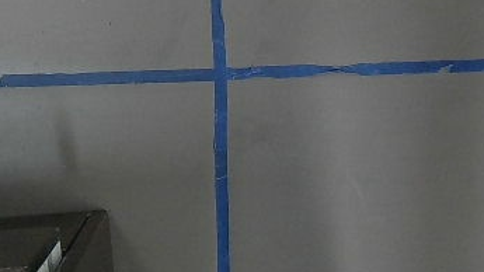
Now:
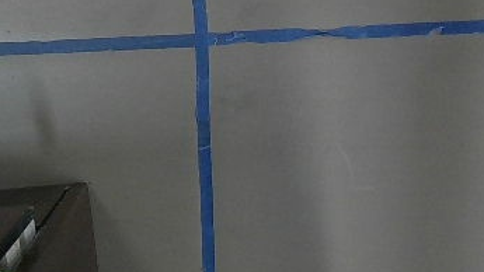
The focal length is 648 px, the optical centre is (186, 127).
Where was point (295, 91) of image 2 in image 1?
[309, 125]
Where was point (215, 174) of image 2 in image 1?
[231, 203]
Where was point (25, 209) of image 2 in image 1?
[53, 231]
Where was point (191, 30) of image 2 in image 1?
[210, 64]
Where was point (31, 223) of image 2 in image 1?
[57, 246]
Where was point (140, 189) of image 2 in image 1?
[159, 217]
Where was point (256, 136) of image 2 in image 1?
[271, 167]
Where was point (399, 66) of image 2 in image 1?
[409, 102]
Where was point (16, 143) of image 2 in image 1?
[40, 171]
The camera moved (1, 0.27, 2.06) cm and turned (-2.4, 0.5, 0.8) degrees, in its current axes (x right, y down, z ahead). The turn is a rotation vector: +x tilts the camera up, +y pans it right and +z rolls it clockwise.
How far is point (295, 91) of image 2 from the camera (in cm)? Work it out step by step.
Match in image 1: (309, 125)
Lens distortion: small
Corrected for the turn = (309, 125) rotated by (2.4, -0.5, -0.8) degrees = (303, 96)
Shift in x = 303 - 295 = 8 px, too small to triangulate
Estimated depth ≈ 50.5 cm
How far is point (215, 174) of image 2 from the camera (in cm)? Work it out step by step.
Match in image 1: (231, 203)
Lens distortion: small
Corrected for the turn = (231, 203) rotated by (2.4, -0.5, -0.8) degrees = (226, 175)
Shift in x = 226 - 215 = 11 px
Pixels from centre = 226 - 186 = 40 px
Depth = (focal length · move right - pixels from centre · move ahead) / shift = (648 · 1 - 40 · 2.06) / 11 = (648 - 82.4) / 11 = 565.6 / 11 = 51.4 cm
